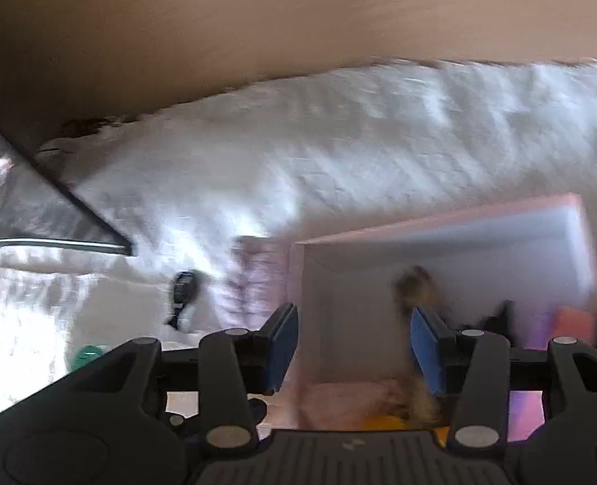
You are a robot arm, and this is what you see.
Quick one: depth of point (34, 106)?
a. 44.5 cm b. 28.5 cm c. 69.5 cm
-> a.
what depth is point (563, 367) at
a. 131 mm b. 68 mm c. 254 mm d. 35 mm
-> b.
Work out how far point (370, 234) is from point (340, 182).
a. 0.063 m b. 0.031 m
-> a.
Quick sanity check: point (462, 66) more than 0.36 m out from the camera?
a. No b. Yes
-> a.
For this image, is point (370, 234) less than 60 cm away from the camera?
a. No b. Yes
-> b.
